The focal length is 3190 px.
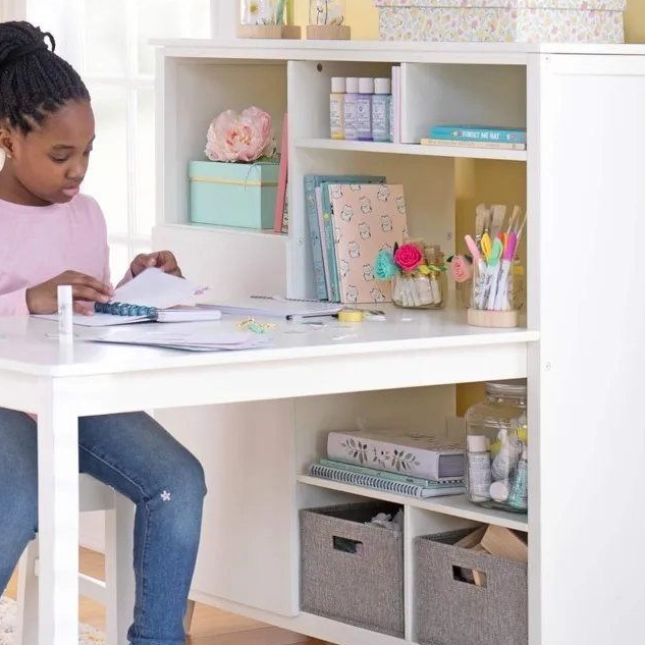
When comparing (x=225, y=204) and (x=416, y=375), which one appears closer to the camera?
(x=416, y=375)

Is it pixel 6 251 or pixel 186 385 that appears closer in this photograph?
pixel 186 385

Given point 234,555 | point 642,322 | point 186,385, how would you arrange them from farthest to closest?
point 234,555
point 642,322
point 186,385

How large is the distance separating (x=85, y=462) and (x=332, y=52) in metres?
0.87

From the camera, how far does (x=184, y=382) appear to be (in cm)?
409

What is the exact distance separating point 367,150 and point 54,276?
603 mm

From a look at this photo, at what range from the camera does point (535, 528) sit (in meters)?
4.69

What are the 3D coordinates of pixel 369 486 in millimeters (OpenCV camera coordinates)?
(77, 268, 5222)

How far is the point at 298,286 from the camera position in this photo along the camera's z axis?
5.46m

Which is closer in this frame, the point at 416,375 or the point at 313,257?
the point at 416,375

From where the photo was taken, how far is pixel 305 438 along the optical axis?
549cm

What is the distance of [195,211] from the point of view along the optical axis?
594 centimetres

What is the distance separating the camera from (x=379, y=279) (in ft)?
17.6

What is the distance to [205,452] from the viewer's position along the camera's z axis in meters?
5.78

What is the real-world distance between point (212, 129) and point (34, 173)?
0.92 m

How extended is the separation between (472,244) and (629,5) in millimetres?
651

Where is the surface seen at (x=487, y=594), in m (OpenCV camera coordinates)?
(0.25, 0.42, 4.88)

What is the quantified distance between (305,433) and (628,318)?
0.85 m

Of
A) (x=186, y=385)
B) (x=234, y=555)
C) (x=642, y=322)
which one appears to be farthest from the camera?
(x=234, y=555)

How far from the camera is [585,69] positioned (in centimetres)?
467

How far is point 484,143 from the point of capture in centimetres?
477

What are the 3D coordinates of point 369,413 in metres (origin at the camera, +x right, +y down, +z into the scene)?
(0.08, 0.16, 5.61)

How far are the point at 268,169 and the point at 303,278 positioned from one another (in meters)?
0.30
